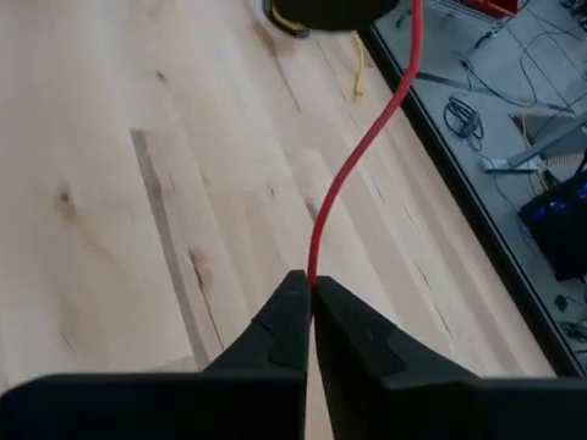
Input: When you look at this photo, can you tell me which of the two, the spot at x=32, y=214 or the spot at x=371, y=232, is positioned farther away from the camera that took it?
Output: the spot at x=371, y=232
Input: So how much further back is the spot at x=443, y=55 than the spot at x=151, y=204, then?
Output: 2750 mm
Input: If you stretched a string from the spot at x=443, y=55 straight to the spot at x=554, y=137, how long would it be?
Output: 1026 mm
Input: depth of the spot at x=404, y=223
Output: 401 mm
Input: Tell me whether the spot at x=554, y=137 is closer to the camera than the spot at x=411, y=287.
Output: no
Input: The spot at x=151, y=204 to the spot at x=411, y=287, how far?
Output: 234 mm
